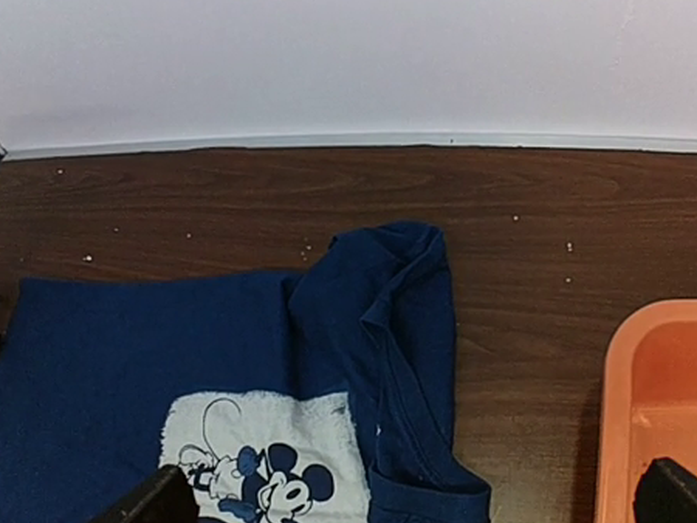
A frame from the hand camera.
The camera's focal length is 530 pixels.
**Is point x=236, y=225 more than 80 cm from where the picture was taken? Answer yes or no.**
No

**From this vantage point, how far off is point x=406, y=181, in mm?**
533 mm

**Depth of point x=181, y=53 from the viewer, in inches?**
22.1 in

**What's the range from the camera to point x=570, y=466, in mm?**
337 mm

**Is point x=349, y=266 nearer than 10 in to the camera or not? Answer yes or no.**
No

